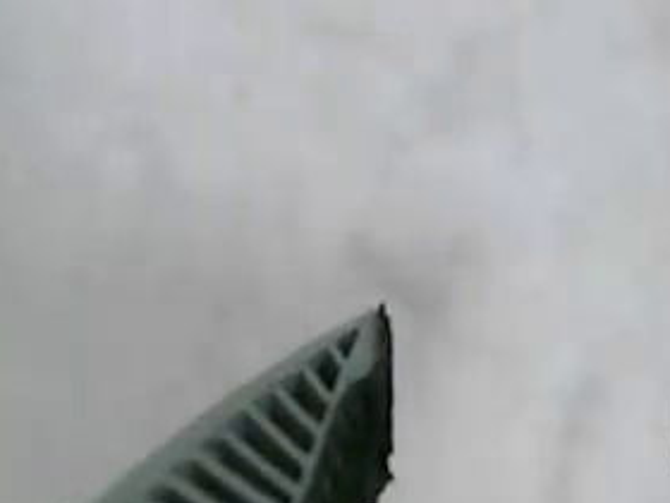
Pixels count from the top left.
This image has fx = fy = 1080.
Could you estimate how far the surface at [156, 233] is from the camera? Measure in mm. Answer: It's roughly 195 mm from the lens.
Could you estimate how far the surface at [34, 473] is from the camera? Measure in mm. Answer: It's roughly 194 mm from the lens.
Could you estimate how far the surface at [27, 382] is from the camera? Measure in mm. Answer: It's roughly 196 mm from the lens.
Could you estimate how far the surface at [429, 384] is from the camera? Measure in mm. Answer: It's roughly 180 mm from the lens.
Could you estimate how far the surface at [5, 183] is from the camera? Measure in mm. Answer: It's roughly 203 mm from the lens.
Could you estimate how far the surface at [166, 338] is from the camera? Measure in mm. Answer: It's roughly 192 mm from the lens.
